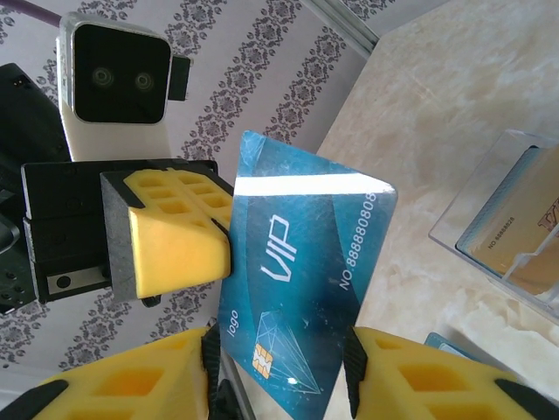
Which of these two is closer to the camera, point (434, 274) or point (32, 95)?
point (32, 95)

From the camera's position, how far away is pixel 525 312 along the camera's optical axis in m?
0.251

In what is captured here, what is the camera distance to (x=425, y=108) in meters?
0.475

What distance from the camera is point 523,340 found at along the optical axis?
0.244m

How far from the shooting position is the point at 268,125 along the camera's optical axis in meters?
0.757

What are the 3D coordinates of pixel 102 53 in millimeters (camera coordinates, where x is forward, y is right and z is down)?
(145, -75, -68)

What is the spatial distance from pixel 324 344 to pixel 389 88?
581mm

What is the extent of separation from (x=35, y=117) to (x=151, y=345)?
0.614ft

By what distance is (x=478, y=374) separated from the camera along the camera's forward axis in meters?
0.064

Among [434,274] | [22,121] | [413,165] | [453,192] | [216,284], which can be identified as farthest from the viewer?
[216,284]

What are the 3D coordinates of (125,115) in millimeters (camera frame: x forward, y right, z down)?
(165, -74, -47)

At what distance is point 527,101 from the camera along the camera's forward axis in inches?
13.29

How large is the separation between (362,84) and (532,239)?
0.546m

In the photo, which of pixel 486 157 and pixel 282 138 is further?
pixel 282 138

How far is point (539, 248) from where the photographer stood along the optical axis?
22.6cm

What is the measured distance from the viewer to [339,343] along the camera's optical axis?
95 mm

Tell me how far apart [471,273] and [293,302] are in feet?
0.852

